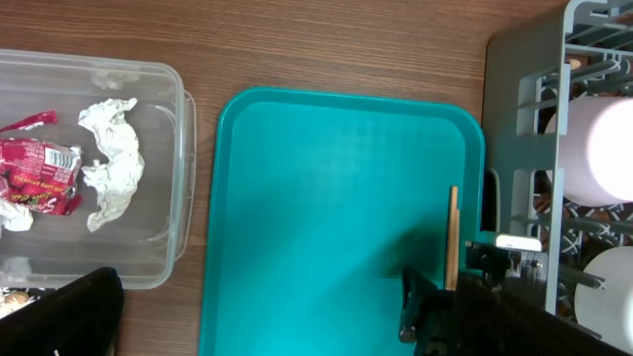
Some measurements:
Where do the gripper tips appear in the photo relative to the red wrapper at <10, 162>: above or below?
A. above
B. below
B
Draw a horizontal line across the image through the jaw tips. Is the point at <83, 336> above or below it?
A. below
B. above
A
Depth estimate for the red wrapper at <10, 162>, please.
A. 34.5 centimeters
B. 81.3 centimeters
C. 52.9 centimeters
A
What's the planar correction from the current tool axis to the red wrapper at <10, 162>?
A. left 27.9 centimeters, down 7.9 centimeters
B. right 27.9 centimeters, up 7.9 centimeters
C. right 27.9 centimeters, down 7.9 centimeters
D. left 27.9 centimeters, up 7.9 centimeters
A
